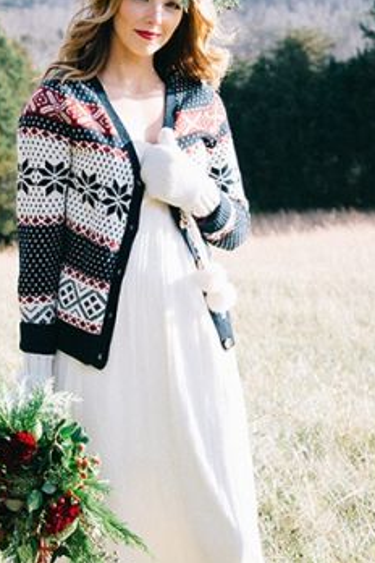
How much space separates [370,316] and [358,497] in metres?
3.81

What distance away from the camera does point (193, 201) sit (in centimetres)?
253

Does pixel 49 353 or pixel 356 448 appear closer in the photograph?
pixel 49 353

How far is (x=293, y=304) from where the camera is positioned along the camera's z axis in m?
8.45

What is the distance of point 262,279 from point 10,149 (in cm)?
2023

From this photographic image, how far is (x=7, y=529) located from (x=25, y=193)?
842mm

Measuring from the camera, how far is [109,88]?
2691mm

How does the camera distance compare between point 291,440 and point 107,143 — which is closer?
point 107,143

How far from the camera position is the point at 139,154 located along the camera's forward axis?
2.55 meters

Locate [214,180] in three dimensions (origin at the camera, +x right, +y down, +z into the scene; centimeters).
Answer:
(8, -29, 280)

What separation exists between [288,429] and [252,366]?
4.35 feet

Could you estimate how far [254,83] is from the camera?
2758 centimetres

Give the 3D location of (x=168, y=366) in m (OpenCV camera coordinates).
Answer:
(-0.05, 0.21, 2.50)

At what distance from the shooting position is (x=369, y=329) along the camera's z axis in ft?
24.4

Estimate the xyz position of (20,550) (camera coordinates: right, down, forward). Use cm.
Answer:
(-38, 61, 223)

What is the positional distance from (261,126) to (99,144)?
82.9 ft

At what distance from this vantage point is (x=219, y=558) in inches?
99.6

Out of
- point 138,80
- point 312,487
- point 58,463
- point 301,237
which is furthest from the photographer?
point 301,237

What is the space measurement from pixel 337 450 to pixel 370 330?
275cm

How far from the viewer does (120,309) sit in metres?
2.51

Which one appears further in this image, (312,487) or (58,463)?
(312,487)

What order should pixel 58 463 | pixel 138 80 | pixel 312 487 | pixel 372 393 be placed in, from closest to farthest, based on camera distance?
pixel 58 463 → pixel 138 80 → pixel 312 487 → pixel 372 393

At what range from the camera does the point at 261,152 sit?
89.6 feet
